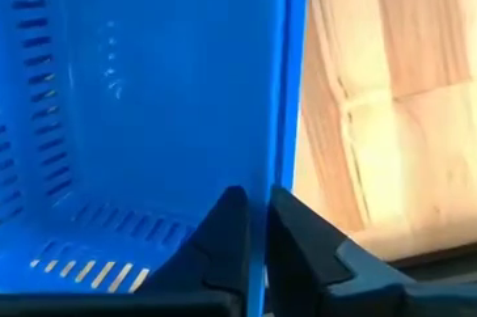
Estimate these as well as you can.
What's the depth to the blue basket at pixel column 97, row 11, in cm? No need to be exact.
17 cm
how far sideways is the blue basket from the tool tip
In cm, please. No need to be exact.
Left 6 cm
Measure how far the blue basket sits above or below the gripper's centerline in the wrist view. In cm, please. No need to be exact.
Up 4 cm
